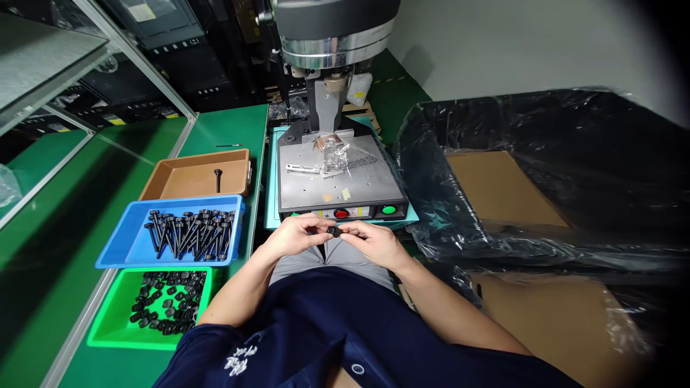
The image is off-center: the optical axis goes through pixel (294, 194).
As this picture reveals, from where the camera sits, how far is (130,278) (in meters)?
0.433

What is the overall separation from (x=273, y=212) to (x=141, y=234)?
1.400 ft

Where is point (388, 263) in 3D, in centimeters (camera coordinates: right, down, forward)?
(15.4, 15.0, 27.5)

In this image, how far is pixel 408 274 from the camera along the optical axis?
0.882 ft

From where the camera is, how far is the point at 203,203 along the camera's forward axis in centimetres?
56.5

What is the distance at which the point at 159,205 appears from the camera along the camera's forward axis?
1.956 ft

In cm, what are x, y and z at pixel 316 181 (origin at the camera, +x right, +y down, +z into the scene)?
(7.4, -5.8, 56.6)

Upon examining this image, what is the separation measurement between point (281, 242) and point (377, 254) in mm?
164

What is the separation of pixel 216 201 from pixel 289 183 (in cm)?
25.1

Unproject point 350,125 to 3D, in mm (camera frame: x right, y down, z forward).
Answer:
(232, -375, 695)

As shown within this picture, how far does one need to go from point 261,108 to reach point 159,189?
71.3 cm

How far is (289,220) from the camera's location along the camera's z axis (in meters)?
0.294

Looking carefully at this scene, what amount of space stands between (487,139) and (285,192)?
0.842 meters

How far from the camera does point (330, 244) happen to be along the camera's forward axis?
616 mm

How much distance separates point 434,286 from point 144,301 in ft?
2.130

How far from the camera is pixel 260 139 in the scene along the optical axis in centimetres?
72.5

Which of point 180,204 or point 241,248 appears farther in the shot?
point 180,204

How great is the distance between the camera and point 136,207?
0.556 meters

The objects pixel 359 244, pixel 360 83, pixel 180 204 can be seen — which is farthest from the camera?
pixel 360 83

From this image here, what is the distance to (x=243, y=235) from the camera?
1.633ft

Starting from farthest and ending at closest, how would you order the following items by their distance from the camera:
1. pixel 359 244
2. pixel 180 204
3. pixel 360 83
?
pixel 360 83 → pixel 180 204 → pixel 359 244

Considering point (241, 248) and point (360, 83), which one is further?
point (360, 83)
